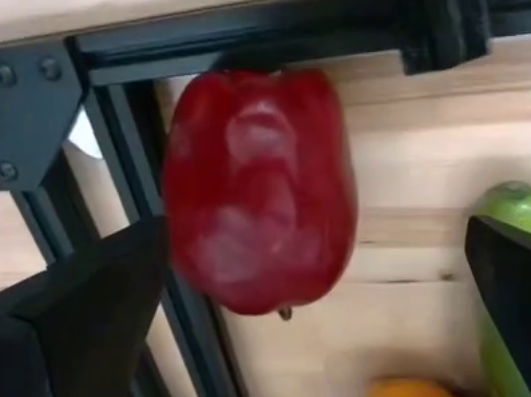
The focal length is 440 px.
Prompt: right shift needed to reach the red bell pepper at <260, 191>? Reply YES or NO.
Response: NO

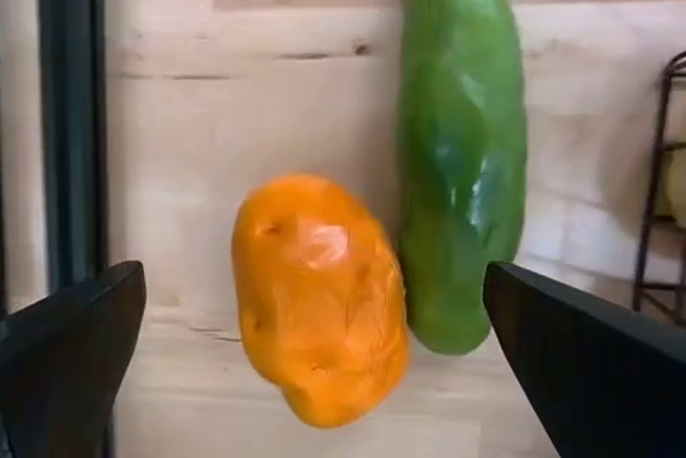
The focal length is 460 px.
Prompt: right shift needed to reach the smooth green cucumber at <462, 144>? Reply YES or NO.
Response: YES

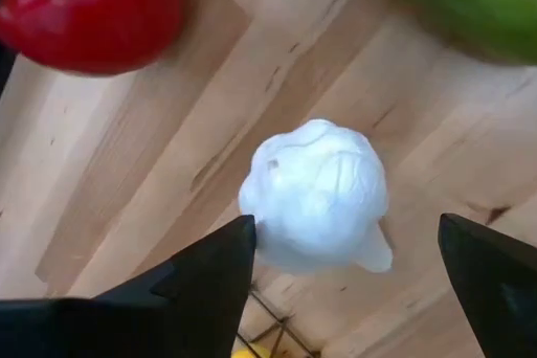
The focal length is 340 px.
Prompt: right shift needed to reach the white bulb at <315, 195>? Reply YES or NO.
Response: NO

